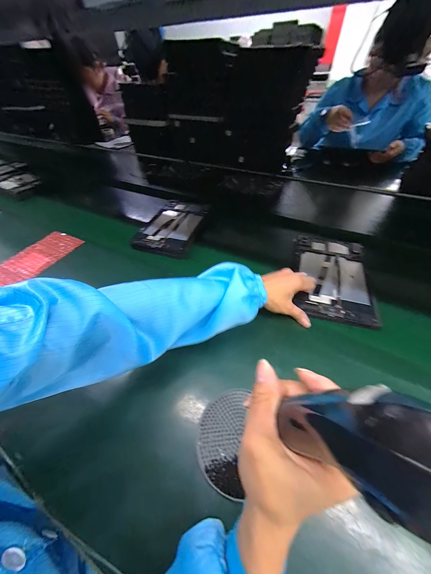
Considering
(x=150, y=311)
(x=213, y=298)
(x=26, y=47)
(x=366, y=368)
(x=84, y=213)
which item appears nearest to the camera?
(x=150, y=311)

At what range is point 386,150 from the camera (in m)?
0.799

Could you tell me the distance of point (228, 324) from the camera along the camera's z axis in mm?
324

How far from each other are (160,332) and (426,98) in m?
1.349

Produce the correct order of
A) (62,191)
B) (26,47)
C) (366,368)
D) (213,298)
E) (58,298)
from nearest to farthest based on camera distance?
(58,298) → (213,298) → (366,368) → (62,191) → (26,47)

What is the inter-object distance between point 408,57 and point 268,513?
140.0cm

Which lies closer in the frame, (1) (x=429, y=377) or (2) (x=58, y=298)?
(2) (x=58, y=298)

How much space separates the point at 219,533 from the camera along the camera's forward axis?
180 mm

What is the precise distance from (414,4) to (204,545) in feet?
4.464

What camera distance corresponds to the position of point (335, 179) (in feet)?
2.967

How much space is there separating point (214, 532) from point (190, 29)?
1.231m

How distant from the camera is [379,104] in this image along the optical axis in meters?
0.944

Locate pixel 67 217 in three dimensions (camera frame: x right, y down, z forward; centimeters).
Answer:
(-54.5, -25.5, 77.0)

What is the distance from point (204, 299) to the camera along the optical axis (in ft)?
0.983

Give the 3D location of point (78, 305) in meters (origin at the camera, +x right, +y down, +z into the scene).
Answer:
(-0.147, 0.020, 0.226)

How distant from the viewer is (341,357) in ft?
1.138

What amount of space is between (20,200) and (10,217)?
0.521 feet

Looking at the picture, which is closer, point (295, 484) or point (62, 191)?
point (295, 484)

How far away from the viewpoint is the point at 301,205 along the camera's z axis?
712mm

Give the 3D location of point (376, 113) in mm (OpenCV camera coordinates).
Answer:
(702, -755, 913)

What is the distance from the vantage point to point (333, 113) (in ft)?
2.829

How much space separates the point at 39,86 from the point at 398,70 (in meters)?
2.064

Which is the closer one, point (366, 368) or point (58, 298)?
point (58, 298)
